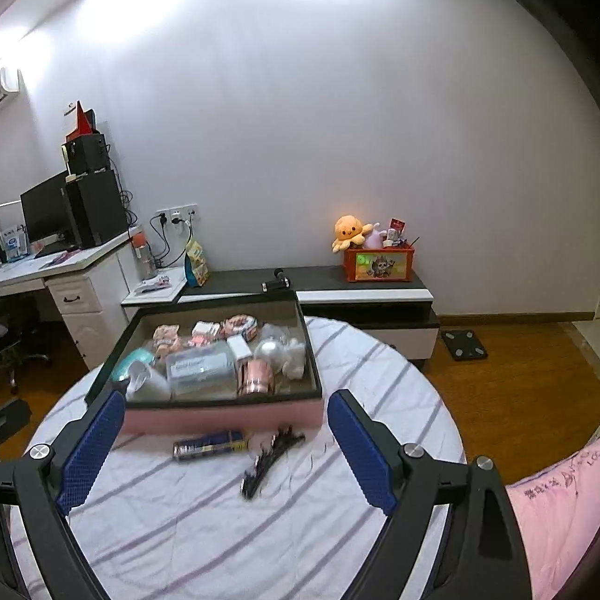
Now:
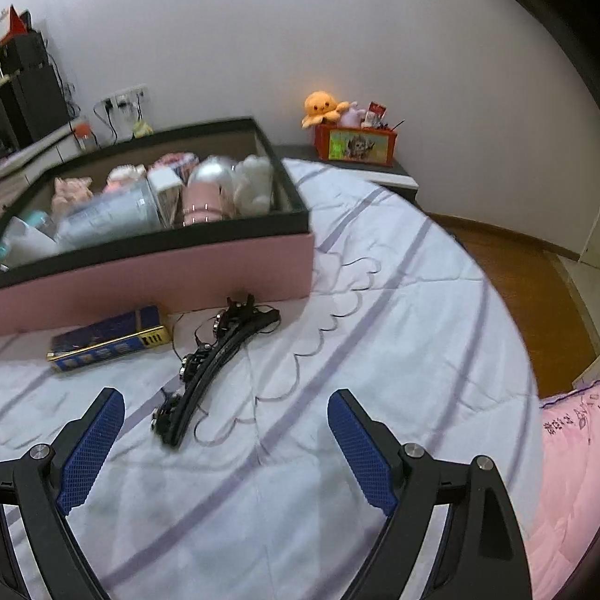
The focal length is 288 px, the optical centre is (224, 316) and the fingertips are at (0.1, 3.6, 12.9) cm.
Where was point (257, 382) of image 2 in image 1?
[292, 469]
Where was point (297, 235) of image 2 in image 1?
[315, 398]
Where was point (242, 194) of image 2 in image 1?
[287, 367]
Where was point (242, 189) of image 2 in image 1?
[287, 364]
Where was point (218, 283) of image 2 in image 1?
[274, 420]
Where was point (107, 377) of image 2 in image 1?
[210, 465]
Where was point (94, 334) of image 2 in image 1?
[203, 443]
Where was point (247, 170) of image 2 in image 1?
[291, 351]
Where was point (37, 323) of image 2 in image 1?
[155, 431]
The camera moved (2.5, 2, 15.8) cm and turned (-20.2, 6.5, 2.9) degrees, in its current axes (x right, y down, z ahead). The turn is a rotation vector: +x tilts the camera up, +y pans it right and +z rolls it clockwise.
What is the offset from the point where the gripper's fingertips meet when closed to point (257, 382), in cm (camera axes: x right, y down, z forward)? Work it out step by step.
In image 1: (292, 469)
Lens distortion: too large to triangulate
Depth by eye ~ 14.0 cm
Right of the camera = (x - centre x) * depth / focal length = (257 - 224) * 14.0 / 288 = 1.6 cm
Down from the camera = (y - centre y) * depth / focal length = (382 - 316) * 14.0 / 288 = 3.2 cm
From the fingertips = (right, down, depth) - fingertips = (1.6, 3.2, 14.0) - (0.1, 3.6, 12.9) = (1.5, -0.4, 1.1) cm
Between the fingers? maybe
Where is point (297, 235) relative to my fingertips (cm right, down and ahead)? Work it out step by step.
In image 1: (315, 398)
Lens distortion: too large to triangulate
Depth by eye ~ 13.7 cm
Right of the camera ~ 3.7 cm
Down from the camera ~ -4.1 cm
From the fingertips = (right, down, depth) - fingertips = (3.7, -4.1, 13.7) - (0.1, 3.6, 12.9) = (3.6, -7.7, 0.8) cm
Between the fingers? no
